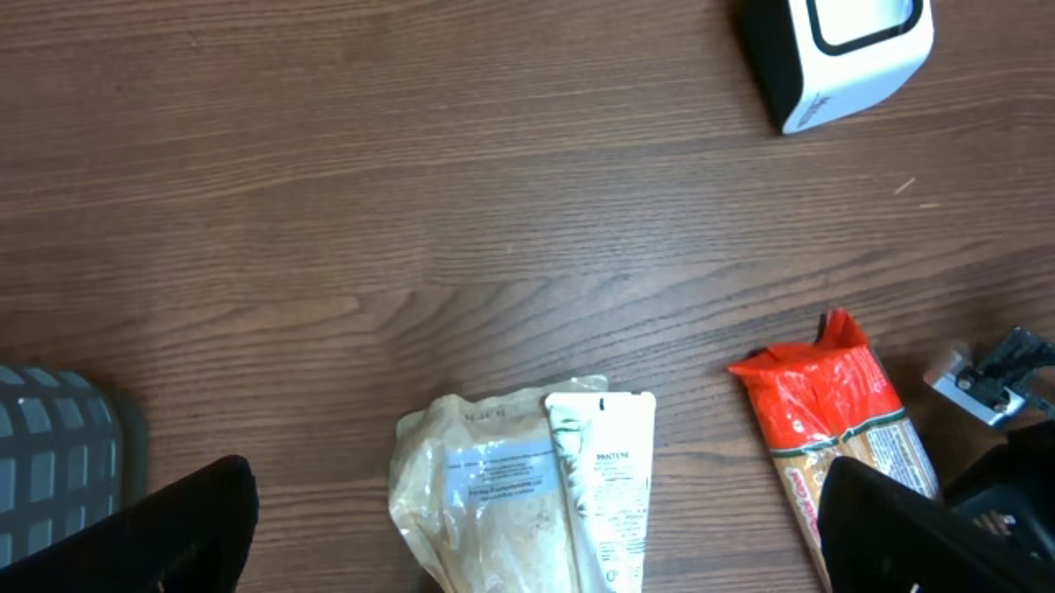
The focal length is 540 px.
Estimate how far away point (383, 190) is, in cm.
37.6
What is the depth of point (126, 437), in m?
0.347
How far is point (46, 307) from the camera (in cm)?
36.4
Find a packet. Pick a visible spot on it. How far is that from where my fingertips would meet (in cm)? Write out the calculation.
Where the fingertips would meet: pixel (524, 487), depth ≈ 9.5 cm
Packet: pixel (826, 402), depth ≈ 33.1 cm
Ahead = object depth - fingertip depth = 33.1 - 9.5 = 23.6 cm
Right of the fingertips ≈ 18.6 cm
Down from the fingertips ≈ 3.1 cm
Total distance = √(ahead² + right² + down²) = √(23.6² + 18.6² + 3.1²) = 30.2 cm
